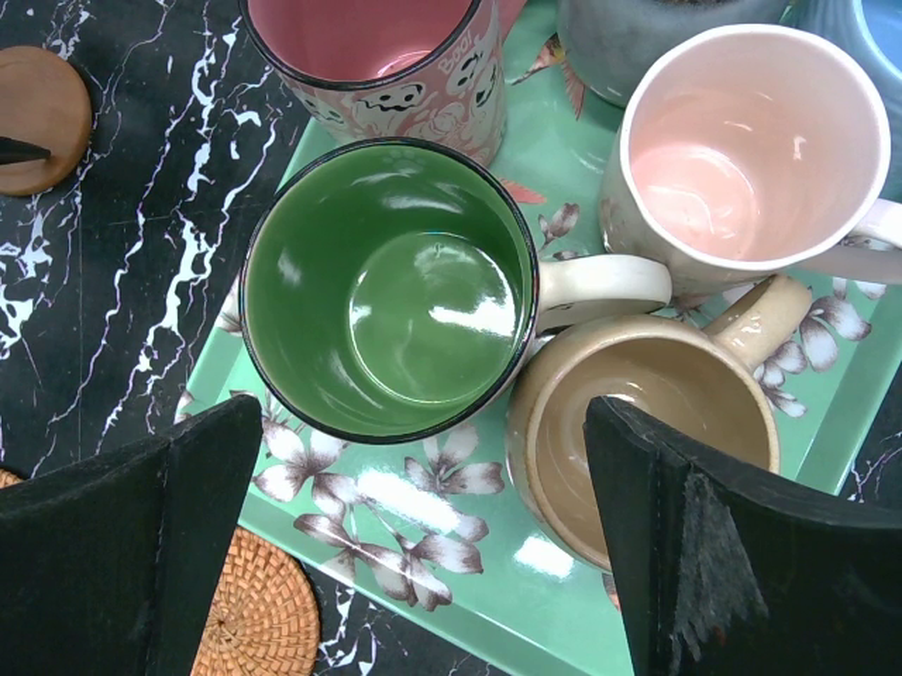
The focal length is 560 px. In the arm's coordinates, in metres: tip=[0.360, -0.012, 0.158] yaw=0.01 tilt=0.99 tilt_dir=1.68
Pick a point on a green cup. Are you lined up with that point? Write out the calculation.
Green cup: pixel (392, 303)
Going straight down, the gripper lands at: (467, 403)
Gap right in the image ≈ -0.038 m
Gap up in the image ≈ 0.049 m
Image right, in the arm's axes = (cos(yaw), sin(yaw)) = (cos(0.01), sin(0.01)) = (1.000, 0.010)
Image up, in the arm's axes = (-sin(yaw), cos(yaw)) = (-0.010, 1.000)
Move = gap right × image right + gap up × image up = -0.038 × (1.000, 0.010) + 0.049 × (-0.010, 1.000) = (-0.038, 0.049) m
Target = tip + move = (0.360, -0.012) + (-0.038, 0.049) = (0.322, 0.037) m
Length of the move = √((-0.038)² + 0.049²) = 0.062 m
Lined up (within 0.02 m)? 0.062 ≥ 0.02, so no
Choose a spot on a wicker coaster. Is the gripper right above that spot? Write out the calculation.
Wicker coaster: pixel (261, 630)
Going straight down, the gripper lands at: (467, 403)
Gap right in the image ≈ -0.112 m
Gap up in the image ≈ -0.121 m
Image right, in the arm's axes = (cos(yaw), sin(yaw)) = (cos(0.01), sin(0.01)) = (1.000, 0.010)
Image up, in the arm's axes = (-sin(yaw), cos(yaw)) = (-0.010, 1.000)
Move = gap right × image right + gap up × image up = -0.112 × (1.000, 0.010) + (-0.121) × (-0.010, 1.000) = (-0.111, -0.122) m
Target = tip + move = (0.360, -0.012) + (-0.111, -0.122) = (0.249, -0.134) m
Length of the move = √((-0.111)² + (-0.122)²) = 0.165 m
Lined up (within 0.02 m)? 0.165 ≥ 0.02, so no
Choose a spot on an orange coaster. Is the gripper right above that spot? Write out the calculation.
Orange coaster: pixel (45, 104)
Going straight down, the gripper lands at: (467, 403)
Gap right in the image ≈ -0.251 m
Gap up in the image ≈ 0.176 m
Image right, in the arm's axes = (cos(yaw), sin(yaw)) = (cos(0.01), sin(0.01)) = (1.000, 0.010)
Image up, in the arm's axes = (-sin(yaw), cos(yaw)) = (-0.010, 1.000)
Move = gap right × image right + gap up × image up = -0.251 × (1.000, 0.010) + 0.176 × (-0.010, 1.000) = (-0.253, 0.173) m
Target = tip + move = (0.360, -0.012) + (-0.253, 0.173) = (0.107, 0.161) m
Length of the move = √((-0.253)² + 0.173²) = 0.306 m
Lined up (within 0.02 m)? 0.306 ≥ 0.02, so no
